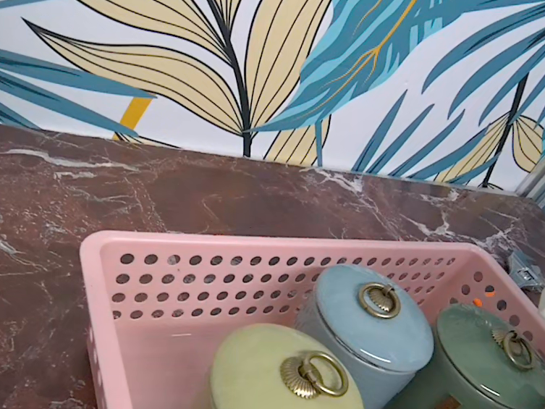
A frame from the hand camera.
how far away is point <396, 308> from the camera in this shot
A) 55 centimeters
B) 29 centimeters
B
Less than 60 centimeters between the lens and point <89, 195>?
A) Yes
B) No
A
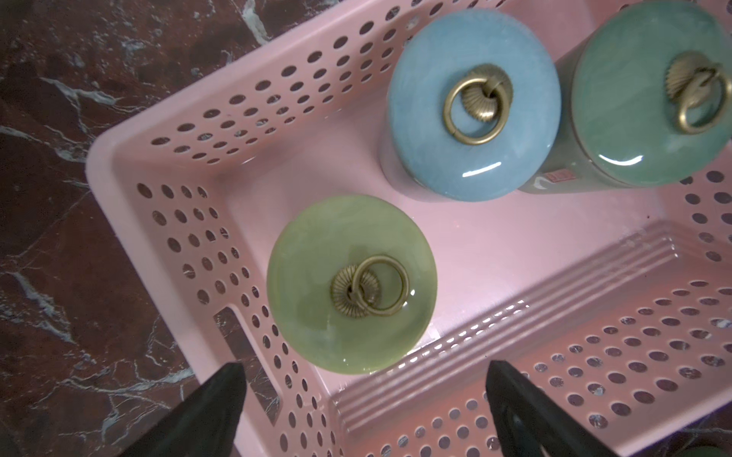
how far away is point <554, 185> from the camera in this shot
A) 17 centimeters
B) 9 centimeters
A
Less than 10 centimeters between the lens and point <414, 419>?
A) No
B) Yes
A
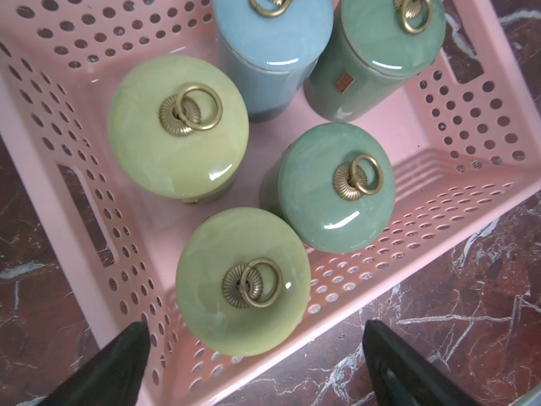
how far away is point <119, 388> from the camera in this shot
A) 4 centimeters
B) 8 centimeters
B
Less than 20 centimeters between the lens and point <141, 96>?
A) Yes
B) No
A
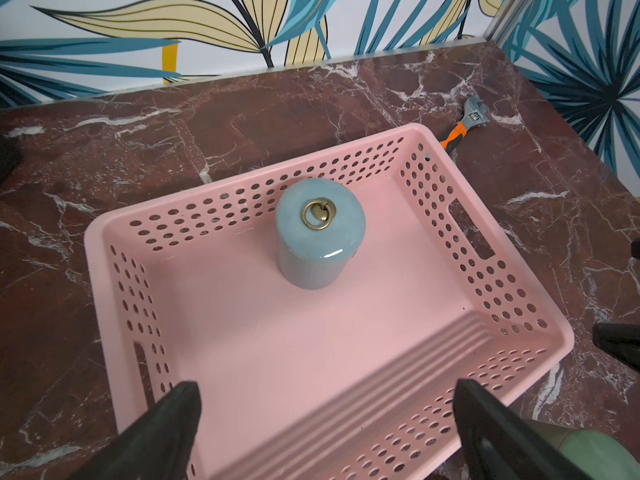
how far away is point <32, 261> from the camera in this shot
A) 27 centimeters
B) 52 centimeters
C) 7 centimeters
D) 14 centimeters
A
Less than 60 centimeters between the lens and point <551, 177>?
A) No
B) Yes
B
